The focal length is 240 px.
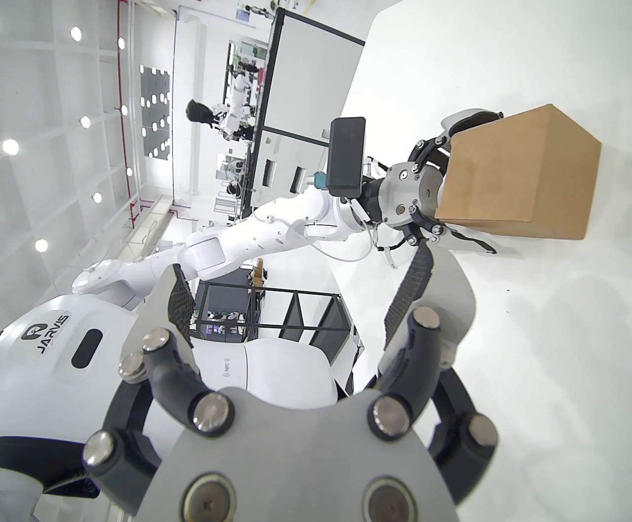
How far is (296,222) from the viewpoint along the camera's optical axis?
0.379 meters

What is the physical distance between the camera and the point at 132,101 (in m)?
5.398

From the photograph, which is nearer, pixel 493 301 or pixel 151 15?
pixel 493 301

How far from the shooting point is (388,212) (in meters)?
0.272

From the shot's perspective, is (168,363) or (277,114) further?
(277,114)

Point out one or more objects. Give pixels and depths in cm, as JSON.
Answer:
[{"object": "carton", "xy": [523, 173], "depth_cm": 14.9}]

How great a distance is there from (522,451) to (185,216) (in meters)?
7.398

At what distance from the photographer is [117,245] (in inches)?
224.25

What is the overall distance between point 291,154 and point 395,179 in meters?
0.798

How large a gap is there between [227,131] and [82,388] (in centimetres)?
199.0

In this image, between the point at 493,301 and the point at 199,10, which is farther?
the point at 199,10

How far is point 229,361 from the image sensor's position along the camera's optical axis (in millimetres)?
461

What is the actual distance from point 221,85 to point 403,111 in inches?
276.56

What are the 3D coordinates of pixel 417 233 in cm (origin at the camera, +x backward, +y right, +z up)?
(-25.5, 12.2, 2.4)

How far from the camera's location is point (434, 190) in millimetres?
256

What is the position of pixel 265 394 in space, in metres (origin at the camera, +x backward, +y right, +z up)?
(-0.433, -0.074, -0.257)

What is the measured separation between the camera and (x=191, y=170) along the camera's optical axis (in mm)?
6285

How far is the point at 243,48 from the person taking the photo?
5321mm
